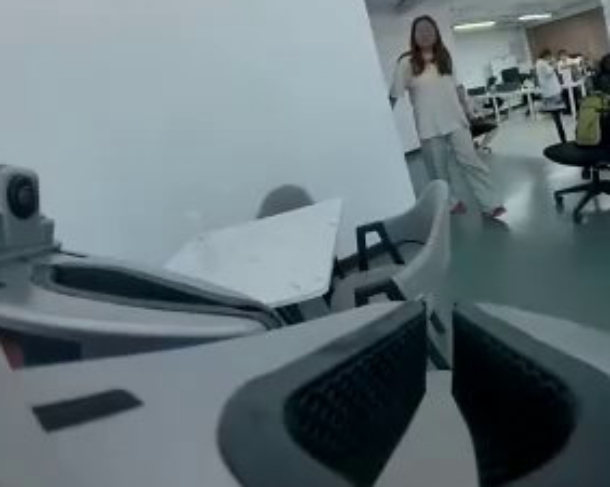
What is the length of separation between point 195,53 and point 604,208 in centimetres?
280.0

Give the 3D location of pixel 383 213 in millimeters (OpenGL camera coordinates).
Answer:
(543, 202, -2296)

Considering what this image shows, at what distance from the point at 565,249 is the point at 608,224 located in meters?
0.394

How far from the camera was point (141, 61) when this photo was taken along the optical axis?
171.2 centimetres

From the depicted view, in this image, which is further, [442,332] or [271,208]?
[271,208]

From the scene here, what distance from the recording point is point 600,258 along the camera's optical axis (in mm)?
1301

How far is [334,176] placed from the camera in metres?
2.121

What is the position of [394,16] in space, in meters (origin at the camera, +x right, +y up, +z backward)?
(1.194, 3.528, -4.207)

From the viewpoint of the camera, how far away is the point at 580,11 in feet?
10.818

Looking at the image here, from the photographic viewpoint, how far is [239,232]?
4.712 feet

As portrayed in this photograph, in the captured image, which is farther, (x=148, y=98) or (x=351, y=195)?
(x=351, y=195)

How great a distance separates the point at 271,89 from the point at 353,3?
87.0cm

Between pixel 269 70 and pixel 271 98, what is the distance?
0.172 metres

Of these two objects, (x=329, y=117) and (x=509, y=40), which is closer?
(x=329, y=117)

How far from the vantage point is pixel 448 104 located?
6.556 feet

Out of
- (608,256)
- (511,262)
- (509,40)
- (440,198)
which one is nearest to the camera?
(440,198)

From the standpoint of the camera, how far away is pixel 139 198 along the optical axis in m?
1.935

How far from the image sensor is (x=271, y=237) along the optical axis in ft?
4.069

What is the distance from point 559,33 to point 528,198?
4.734 metres

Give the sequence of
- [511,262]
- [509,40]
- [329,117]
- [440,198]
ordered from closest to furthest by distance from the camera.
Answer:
[440,198], [511,262], [329,117], [509,40]

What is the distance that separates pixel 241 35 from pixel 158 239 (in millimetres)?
1264

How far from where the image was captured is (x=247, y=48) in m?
1.793

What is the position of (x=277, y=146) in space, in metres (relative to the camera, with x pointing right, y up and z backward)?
(-0.180, 0.569, -1.983)
